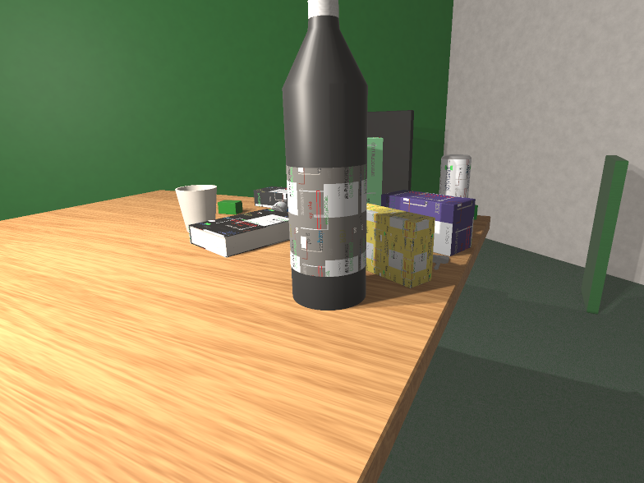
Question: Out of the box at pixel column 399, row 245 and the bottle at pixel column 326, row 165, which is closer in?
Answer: When the box at pixel column 399, row 245 and the bottle at pixel column 326, row 165 are compared by distance to the camera, the closer is the bottle.

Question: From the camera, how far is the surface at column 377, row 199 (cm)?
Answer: From the viewpoint of this photo, the surface at column 377, row 199 is 72.2 cm away.

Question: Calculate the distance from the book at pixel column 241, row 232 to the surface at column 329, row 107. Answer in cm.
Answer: distance from the book at pixel column 241, row 232 to the surface at column 329, row 107 is roughly 31.2 cm

